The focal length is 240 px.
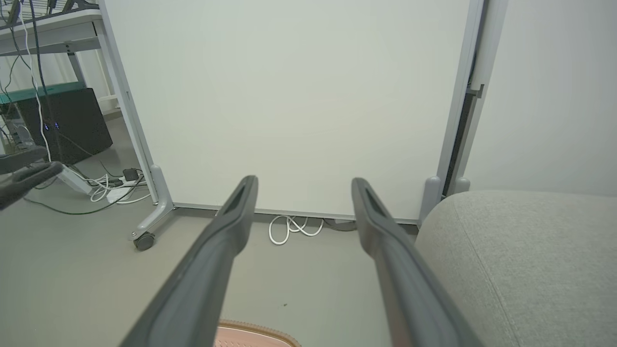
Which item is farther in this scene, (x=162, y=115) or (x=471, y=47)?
(x=162, y=115)

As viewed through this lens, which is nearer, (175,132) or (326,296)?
(326,296)

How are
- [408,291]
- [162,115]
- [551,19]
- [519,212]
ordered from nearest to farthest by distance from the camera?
1. [408,291]
2. [519,212]
3. [551,19]
4. [162,115]

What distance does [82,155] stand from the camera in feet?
5.52

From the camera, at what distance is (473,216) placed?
0.37 m

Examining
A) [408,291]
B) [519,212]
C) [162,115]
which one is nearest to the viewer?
[408,291]

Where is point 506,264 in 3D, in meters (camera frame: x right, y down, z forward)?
(0.243, 0.112, 0.277)

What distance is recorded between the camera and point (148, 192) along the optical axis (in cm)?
117.3

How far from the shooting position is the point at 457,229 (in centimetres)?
36.8

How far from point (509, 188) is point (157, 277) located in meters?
1.08

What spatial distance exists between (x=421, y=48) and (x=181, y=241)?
954 millimetres

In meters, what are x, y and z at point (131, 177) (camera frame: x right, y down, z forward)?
(-0.947, 0.025, 1.260)

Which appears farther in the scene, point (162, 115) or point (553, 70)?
point (162, 115)

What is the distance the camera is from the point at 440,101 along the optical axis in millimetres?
602

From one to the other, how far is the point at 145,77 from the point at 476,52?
0.93 m

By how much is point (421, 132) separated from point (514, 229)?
380 mm

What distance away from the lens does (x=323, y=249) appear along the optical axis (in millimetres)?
786

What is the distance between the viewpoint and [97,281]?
70.2 cm

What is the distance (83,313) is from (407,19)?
112.0 centimetres

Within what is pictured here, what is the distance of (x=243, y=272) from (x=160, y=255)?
12.36 inches

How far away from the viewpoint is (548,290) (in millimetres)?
232

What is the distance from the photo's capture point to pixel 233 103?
706mm

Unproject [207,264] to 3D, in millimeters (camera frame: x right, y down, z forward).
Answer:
(-28, 26, 66)
